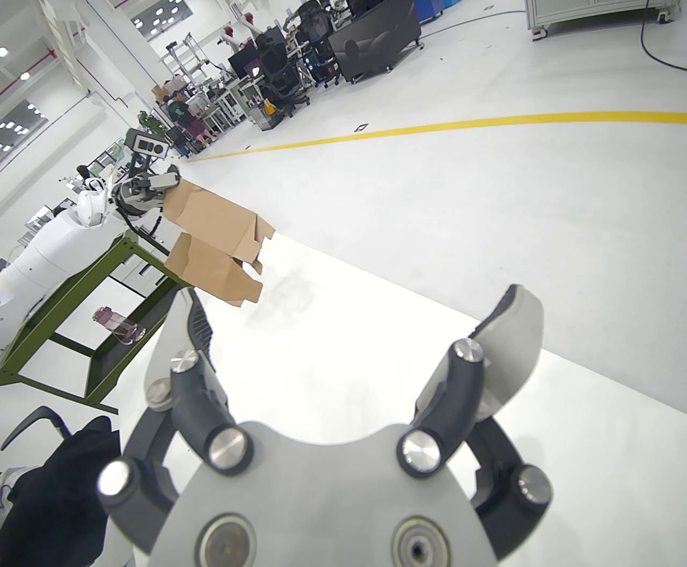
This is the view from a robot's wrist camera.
1. I want the depth gap: how far behind the point at (283,341) is the point at (223,124) in metres? Number only.
2.97
2. I want the depth gap: how far behind the carton seen at (218,241) is the point at (285,72) in metres? Number only.
2.24
3. I want the depth gap: how far behind the point at (566,214) is the point at (490,147) in metres? Number only.
0.45
4. I want the depth gap: how far behind the point at (225,291) is the point at (352,244) in metres? Number only.
1.01
5. Let me check the distance from the carton seen at (218,241) to the point at (490,147). Report lengths in metres. Number only.
1.62
